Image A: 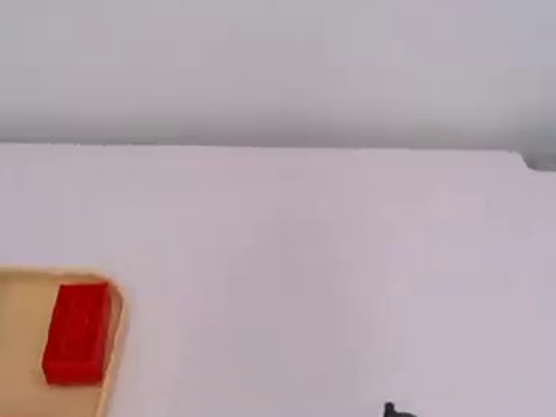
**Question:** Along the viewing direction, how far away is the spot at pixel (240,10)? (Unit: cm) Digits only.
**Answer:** 51.7

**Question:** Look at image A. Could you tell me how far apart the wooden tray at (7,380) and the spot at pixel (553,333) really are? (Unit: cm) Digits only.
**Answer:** 34.6

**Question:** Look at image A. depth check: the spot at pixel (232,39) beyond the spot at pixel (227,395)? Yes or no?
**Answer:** Yes.

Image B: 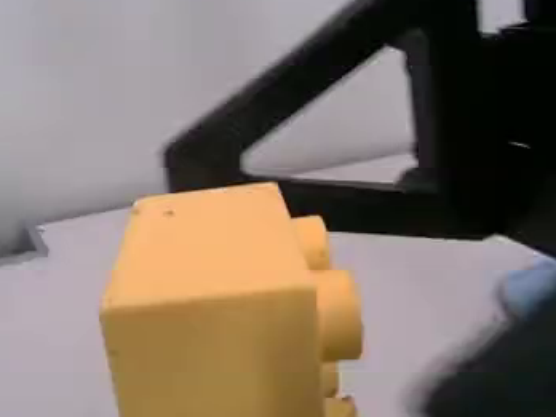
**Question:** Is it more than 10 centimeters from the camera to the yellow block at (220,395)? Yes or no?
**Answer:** No.

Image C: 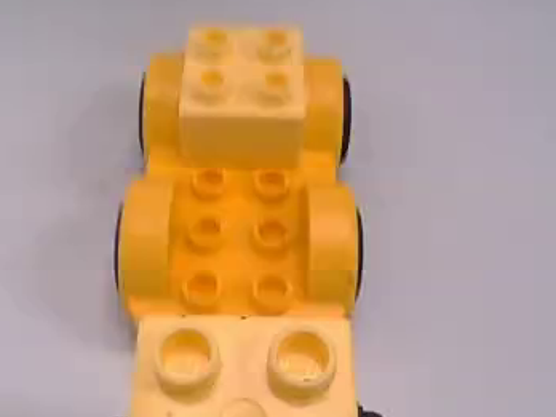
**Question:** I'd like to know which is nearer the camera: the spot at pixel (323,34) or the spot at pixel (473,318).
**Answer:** spot at pixel (473,318)

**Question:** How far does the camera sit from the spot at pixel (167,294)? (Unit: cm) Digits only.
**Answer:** 14.3

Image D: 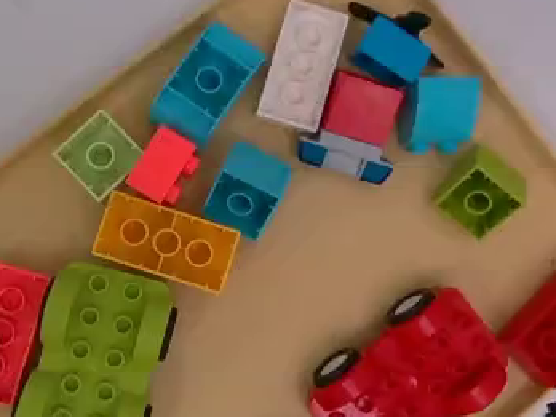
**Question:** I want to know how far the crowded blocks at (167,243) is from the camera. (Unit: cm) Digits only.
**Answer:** 29.6

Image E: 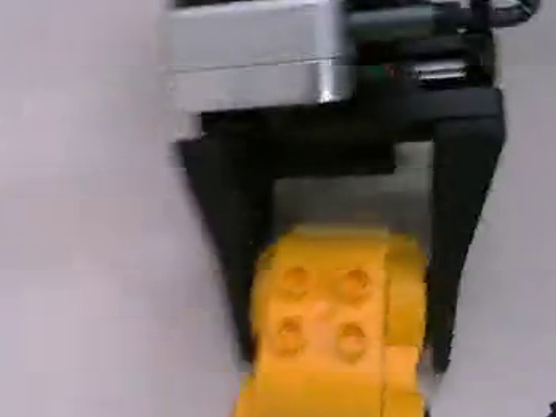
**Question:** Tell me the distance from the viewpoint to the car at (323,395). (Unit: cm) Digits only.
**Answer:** 17.5

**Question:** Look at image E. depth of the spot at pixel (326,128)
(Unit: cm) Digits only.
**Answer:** 20.4

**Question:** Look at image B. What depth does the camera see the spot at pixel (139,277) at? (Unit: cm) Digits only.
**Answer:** 6.0

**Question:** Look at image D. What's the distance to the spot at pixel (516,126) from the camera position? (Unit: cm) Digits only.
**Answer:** 34.8

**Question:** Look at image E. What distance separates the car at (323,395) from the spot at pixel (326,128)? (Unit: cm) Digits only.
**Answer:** 8.3

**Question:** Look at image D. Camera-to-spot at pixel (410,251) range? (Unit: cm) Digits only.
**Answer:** 33.5

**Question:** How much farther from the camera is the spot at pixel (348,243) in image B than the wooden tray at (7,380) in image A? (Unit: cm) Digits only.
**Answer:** 20.0

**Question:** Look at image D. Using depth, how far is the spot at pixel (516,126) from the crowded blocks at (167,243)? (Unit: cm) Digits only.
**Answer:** 20.0

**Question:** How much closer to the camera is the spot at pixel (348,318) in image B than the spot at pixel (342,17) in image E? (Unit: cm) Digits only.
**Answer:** 7.4

